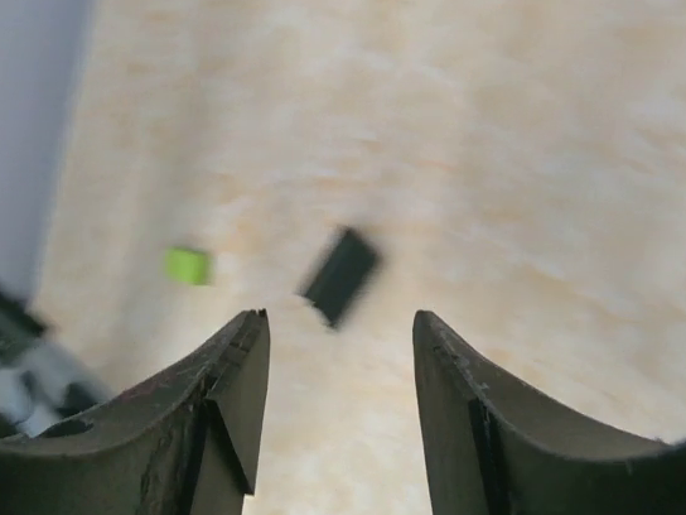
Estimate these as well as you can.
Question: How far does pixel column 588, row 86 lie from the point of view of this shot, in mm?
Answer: 273 mm.

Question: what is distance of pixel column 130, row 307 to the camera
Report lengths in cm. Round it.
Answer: 54 cm.

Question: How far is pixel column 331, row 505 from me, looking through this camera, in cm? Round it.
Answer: 36 cm.

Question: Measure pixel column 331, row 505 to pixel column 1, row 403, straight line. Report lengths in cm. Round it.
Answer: 55 cm.

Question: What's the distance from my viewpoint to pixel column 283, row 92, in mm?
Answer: 415 mm.

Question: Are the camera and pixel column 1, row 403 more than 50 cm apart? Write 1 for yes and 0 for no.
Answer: 1

